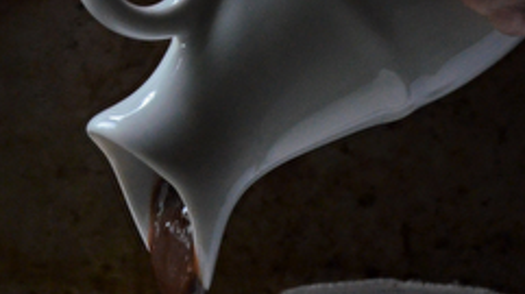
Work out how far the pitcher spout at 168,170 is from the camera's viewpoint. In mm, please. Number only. 427
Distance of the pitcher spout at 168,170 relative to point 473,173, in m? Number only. 0.381
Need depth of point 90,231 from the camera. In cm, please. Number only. 80.2
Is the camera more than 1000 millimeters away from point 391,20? no
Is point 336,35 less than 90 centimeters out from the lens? yes
